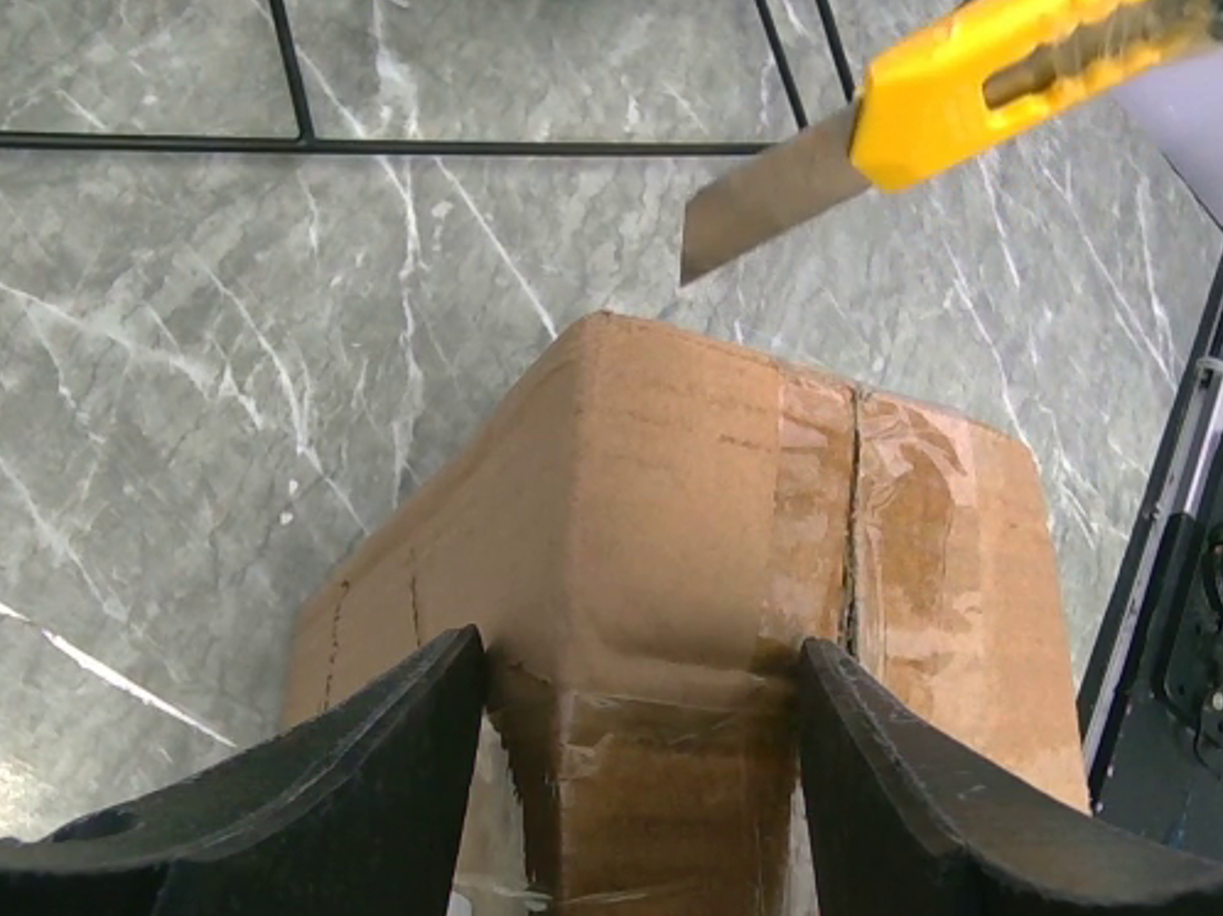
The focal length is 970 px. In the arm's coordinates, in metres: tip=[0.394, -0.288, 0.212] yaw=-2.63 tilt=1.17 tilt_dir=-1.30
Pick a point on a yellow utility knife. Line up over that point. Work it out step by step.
Yellow utility knife: pixel (1079, 23)
Where the gripper would land: (636, 658)
Gap right in the picture: about 0.020 m
Gap up in the picture: about 0.069 m
Picture right, in the arm's axes = (cos(yaw), sin(yaw)) = (cos(-2.63), sin(-2.63)) = (-0.872, -0.490)
Picture up, in the arm's axes = (-sin(yaw), cos(yaw)) = (0.490, -0.872)
Move = gap right * picture right + gap up * picture up = 0.020 * (-0.872, -0.490) + 0.069 * (0.490, -0.872) = (0.016, -0.070) m
Goal = tip + move = (0.394, -0.288) + (0.016, -0.070) = (0.410, -0.358) m
Length of the move = sqrt(0.016^2 + (-0.070)^2) = 0.072 m
Lined up before moving (within 0.02 m)? 0.072 >= 0.02, so no
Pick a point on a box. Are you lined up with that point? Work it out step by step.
Box: pixel (674, 507)
Where the gripper would land: (636, 658)
Gap right in the picture: about -0.003 m
Gap up in the picture: about 0.019 m
Picture right, in the arm's axes = (cos(yaw), sin(yaw)) = (cos(-2.63), sin(-2.63)) = (-0.872, -0.490)
Picture up, in the arm's axes = (-sin(yaw), cos(yaw)) = (0.490, -0.872)
Move = gap right * picture right + gap up * picture up = -0.003 * (-0.872, -0.490) + 0.019 * (0.490, -0.872) = (0.012, -0.015) m
Goal = tip + move = (0.394, -0.288) + (0.012, -0.015) = (0.406, -0.303) m
Length of the move = sqrt(0.012^2 + (-0.015)^2) = 0.019 m
Lined up (within 0.02 m)? 0.019 < 0.02, so yes
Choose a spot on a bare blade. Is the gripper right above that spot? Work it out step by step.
Bare blade: pixel (806, 175)
Where the gripper would land: (636, 658)
Gap right in the picture: about 0.004 m
Gap up in the picture: about 0.062 m
Picture right, in the arm's axes = (cos(yaw), sin(yaw)) = (cos(-2.63), sin(-2.63)) = (-0.872, -0.490)
Picture up, in the arm's axes = (-sin(yaw), cos(yaw)) = (0.490, -0.872)
Move = gap right * picture right + gap up * picture up = 0.004 * (-0.872, -0.490) + 0.062 * (0.490, -0.872) = (0.027, -0.056) m
Goal = tip + move = (0.394, -0.288) + (0.027, -0.056) = (0.421, -0.344) m
Length of the move = sqrt(0.027^2 + (-0.056)^2) = 0.062 m
Lined up (within 0.02 m)? 0.062 >= 0.02, so no
